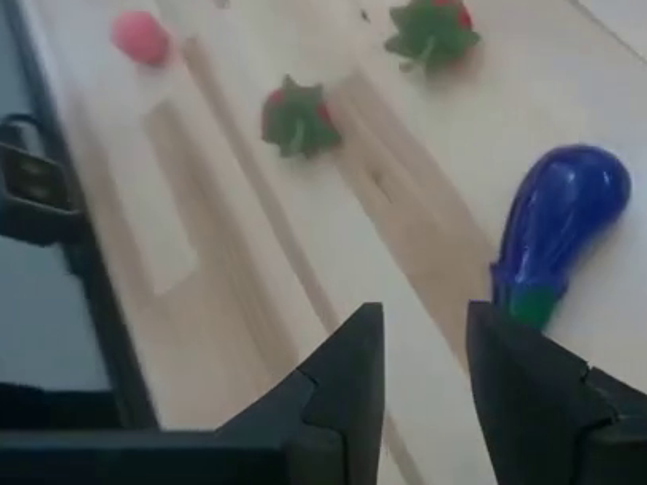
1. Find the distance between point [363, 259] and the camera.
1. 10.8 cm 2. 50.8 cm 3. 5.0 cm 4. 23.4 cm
4.
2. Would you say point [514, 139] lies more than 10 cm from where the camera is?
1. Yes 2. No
1.
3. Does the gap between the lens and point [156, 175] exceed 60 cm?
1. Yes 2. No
2.
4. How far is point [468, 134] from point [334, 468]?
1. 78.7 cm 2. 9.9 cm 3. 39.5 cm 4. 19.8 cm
4.
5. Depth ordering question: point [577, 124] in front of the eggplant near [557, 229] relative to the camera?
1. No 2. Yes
1.
